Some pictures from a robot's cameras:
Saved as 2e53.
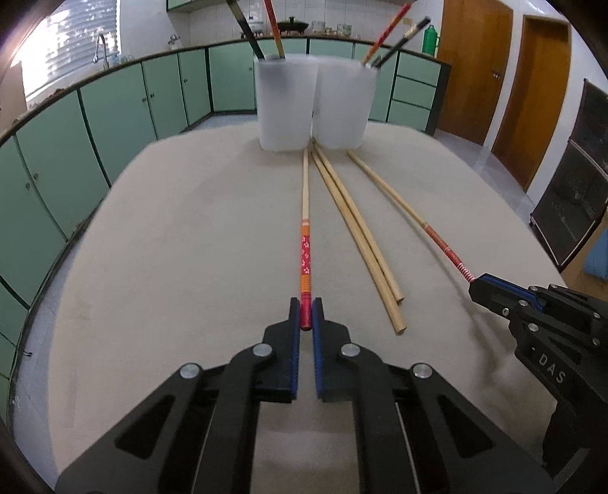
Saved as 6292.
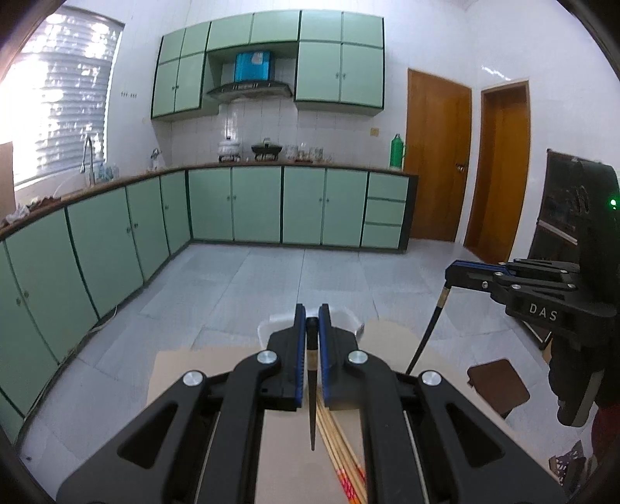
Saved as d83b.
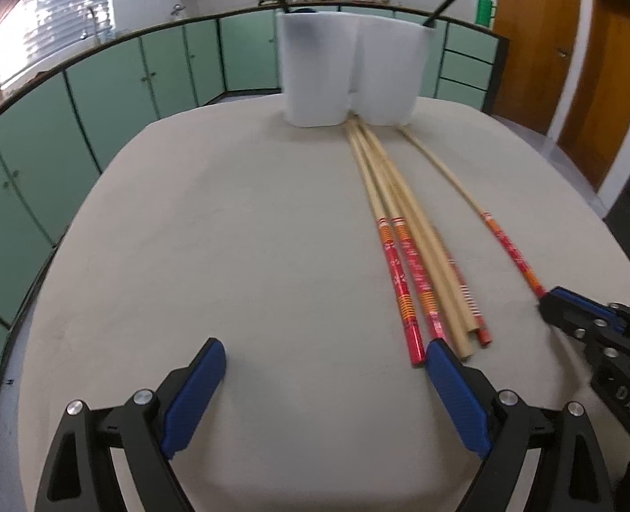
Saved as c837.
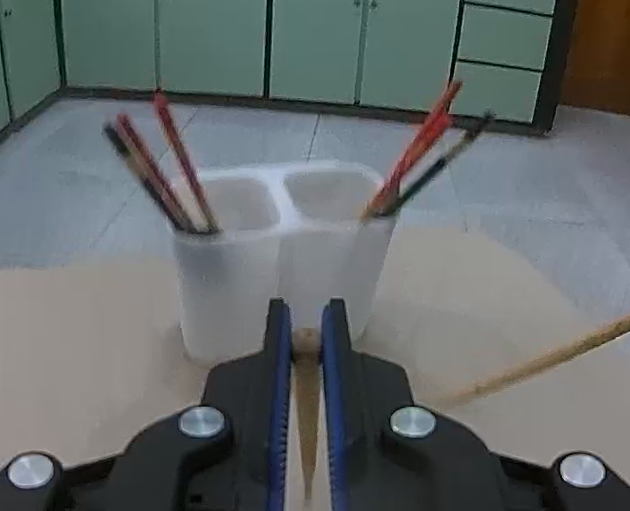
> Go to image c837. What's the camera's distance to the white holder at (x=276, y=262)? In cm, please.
Approx. 34.9 centimetres
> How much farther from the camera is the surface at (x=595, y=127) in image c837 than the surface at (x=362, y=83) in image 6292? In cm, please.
68.6 centimetres
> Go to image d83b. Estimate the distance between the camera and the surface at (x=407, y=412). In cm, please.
Approx. 9.3 centimetres
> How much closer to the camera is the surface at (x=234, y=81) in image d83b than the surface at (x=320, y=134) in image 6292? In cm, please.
40.6 centimetres
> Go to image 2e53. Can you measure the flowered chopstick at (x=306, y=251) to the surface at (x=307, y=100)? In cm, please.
Approx. 18.6 centimetres
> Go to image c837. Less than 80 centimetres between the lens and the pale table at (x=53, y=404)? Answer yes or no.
Yes
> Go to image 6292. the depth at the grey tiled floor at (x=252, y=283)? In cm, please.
Approx. 160.0 centimetres
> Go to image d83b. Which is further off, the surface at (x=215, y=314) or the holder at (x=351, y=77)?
The holder at (x=351, y=77)
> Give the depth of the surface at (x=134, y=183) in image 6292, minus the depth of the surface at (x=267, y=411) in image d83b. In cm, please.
109.9 centimetres
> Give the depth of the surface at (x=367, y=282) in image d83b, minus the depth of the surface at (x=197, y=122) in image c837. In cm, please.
-191.7 centimetres
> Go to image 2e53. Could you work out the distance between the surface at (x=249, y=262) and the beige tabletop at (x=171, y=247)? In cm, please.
Approx. 7.2 centimetres
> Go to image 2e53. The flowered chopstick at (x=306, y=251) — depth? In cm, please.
Approx. 16.1 centimetres
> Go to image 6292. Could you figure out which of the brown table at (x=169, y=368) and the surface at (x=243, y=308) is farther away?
The surface at (x=243, y=308)
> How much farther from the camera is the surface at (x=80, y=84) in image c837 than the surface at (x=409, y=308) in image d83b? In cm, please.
208.3 centimetres
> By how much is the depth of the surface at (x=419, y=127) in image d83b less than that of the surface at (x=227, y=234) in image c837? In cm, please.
6.0 centimetres
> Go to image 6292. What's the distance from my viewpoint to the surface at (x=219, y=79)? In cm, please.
Approx. 192.8 centimetres
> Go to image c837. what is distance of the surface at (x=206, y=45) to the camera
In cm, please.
Approx. 205.7 centimetres
